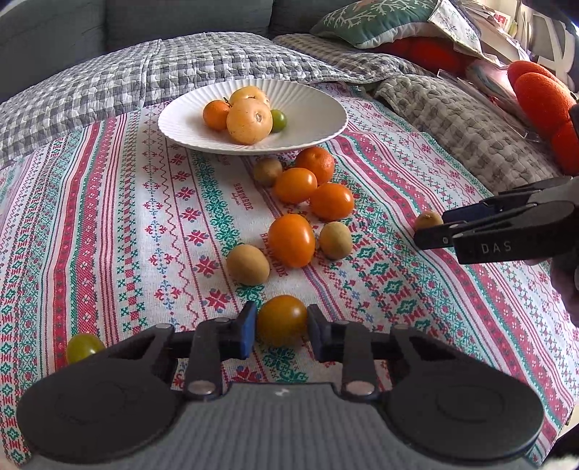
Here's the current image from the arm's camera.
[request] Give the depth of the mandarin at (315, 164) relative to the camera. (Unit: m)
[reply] Looks like 0.236m.
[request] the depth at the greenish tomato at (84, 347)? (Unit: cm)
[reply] 11.6cm, roughly.
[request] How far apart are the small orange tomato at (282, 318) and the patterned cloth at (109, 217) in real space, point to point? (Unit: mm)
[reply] Roughly 179mm.
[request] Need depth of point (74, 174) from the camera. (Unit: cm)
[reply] Roughly 24.2cm.
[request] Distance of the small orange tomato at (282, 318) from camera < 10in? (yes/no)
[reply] yes
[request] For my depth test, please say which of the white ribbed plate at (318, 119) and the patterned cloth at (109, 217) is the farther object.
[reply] I think the white ribbed plate.
